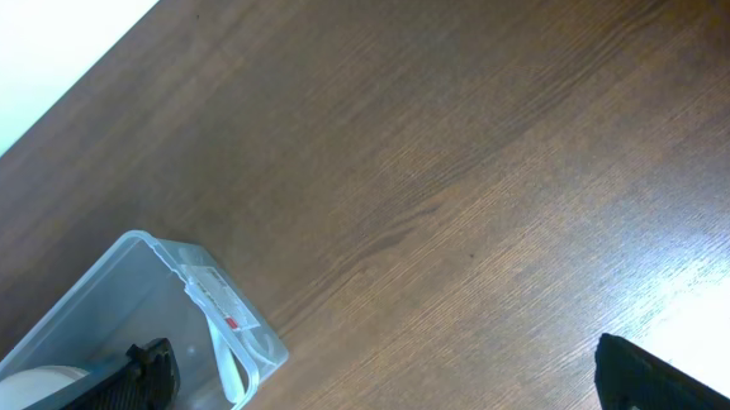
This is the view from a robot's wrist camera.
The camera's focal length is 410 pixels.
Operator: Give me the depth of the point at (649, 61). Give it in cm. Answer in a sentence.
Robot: The range from the camera to the point at (649, 61) is 38.5cm.
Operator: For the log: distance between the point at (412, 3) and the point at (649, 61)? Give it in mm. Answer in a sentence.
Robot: The distance of the point at (412, 3) from the point at (649, 61) is about 243mm.
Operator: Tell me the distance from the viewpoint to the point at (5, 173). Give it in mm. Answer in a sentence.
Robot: Relative to the camera, the point at (5, 173) sits at a depth of 537mm.
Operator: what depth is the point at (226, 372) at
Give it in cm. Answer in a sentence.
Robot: The distance from the camera to the point at (226, 372) is 42.9cm.
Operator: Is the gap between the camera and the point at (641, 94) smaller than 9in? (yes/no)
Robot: No.
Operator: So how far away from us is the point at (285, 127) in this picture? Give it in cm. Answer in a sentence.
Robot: Relative to the camera, the point at (285, 127) sits at a depth of 45.9cm.
